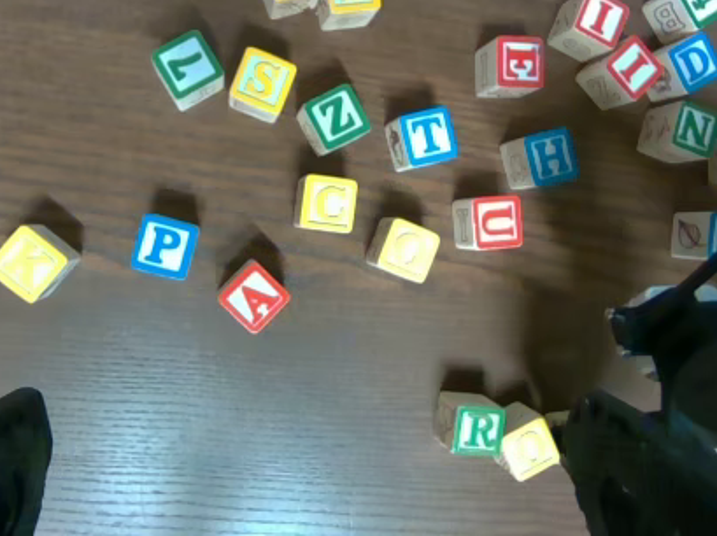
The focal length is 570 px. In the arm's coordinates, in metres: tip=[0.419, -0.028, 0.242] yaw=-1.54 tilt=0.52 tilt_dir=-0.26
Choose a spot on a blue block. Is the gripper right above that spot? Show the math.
Blue block: at (165, 239)
Where the gripper would land: (235, 298)
Offset right in the picture ≈ -0.037 m
Offset up in the picture ≈ 0.032 m
Picture right, in the arm's axes = (cos(yaw), sin(yaw)) = (cos(-1.54), sin(-1.54)) = (0.031, -1.000)
Picture up, in the arm's axes = (-sin(yaw), cos(yaw)) = (1.000, 0.031)
Move = offset right × picture right + offset up × picture up = -0.037 × (0.031, -1.000) + 0.032 × (1.000, 0.031) = (0.031, 0.038) m
Target = tip + move = (0.419, -0.028) + (0.031, 0.038) = (0.450, 0.010) m
Distance to move = √(0.031² + 0.038²) = 0.049 m
Lined up (within 0.02 m)? 0.049 ≥ 0.02, so no
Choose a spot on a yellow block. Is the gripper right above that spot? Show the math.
Yellow block: at (328, 193)
Where the gripper would land: (235, 298)
Offset right in the picture ≈ 0.051 m
Offset up in the picture ≈ 0.058 m
Picture right, in the arm's axes = (cos(yaw), sin(yaw)) = (cos(-1.54), sin(-1.54)) = (0.031, -1.000)
Picture up, in the arm's axes = (-sin(yaw), cos(yaw)) = (1.000, 0.031)
Move = offset right × picture right + offset up × picture up = 0.051 × (0.031, -1.000) + 0.058 × (1.000, 0.031) = (0.060, -0.049) m
Target = tip + move = (0.419, -0.028) + (0.060, -0.049) = (0.479, -0.077) m
Distance to move = √(0.060² + (-0.049)²) = 0.077 m
Lined up (within 0.02 m)? 0.077 ≥ 0.02, so no
